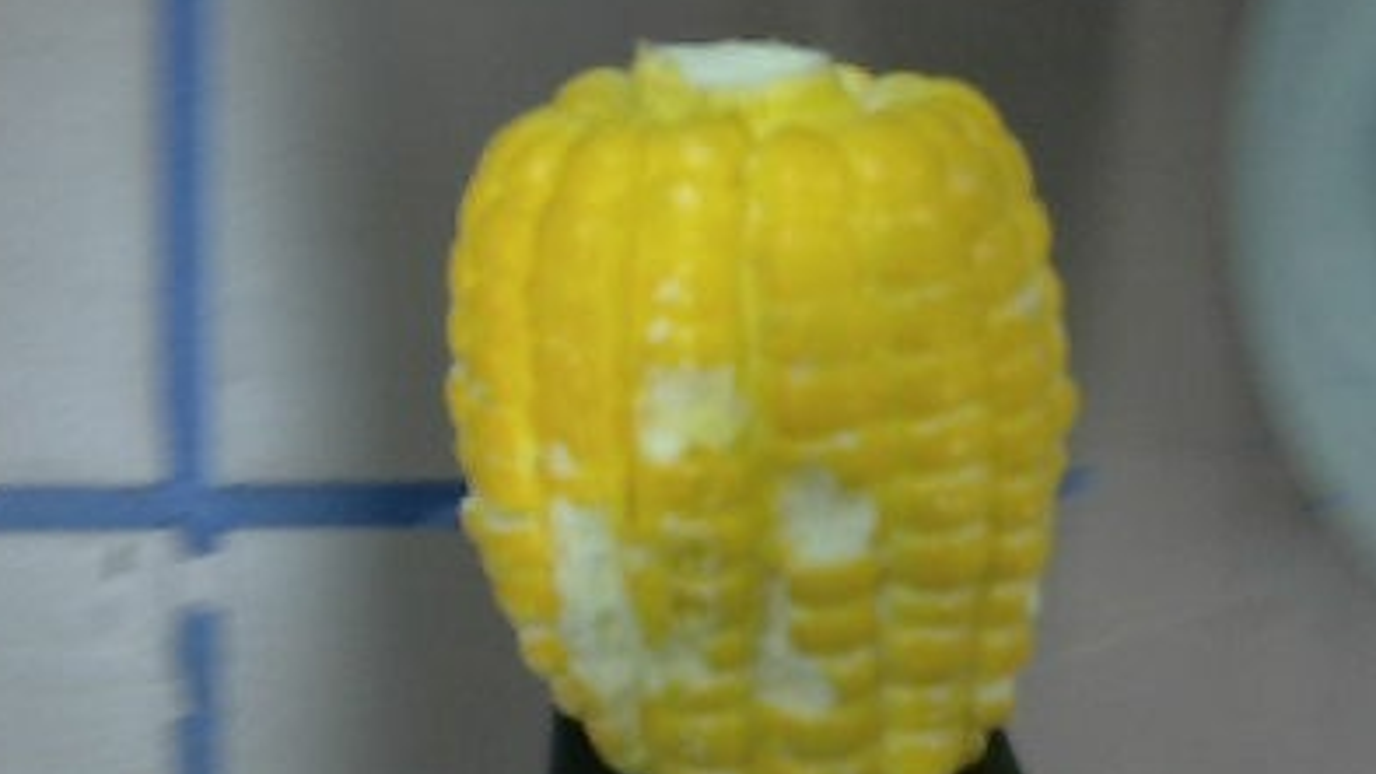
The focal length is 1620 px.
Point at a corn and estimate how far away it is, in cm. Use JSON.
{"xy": [758, 394], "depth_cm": 11.3}
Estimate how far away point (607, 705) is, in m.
0.120
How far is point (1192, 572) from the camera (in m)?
0.331
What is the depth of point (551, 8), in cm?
30.4
